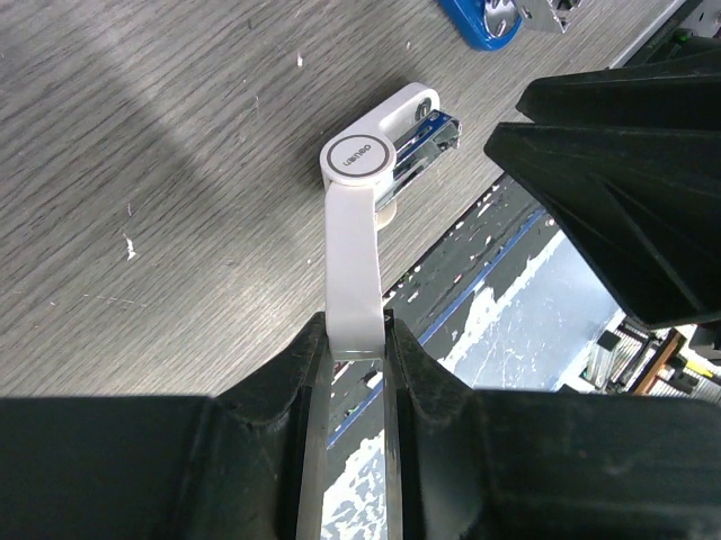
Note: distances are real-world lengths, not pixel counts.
The segment joining the point at (x=418, y=26) and the point at (x=347, y=407) has a length of 203 millimetres.
The point at (x=27, y=298) is at a depth of 120 millimetres.
The z-distance from the camera to the point at (x=347, y=407) is 265 millimetres.
A straight line from the point at (x=681, y=313) to the point at (x=27, y=298) would be 186 millimetres long.
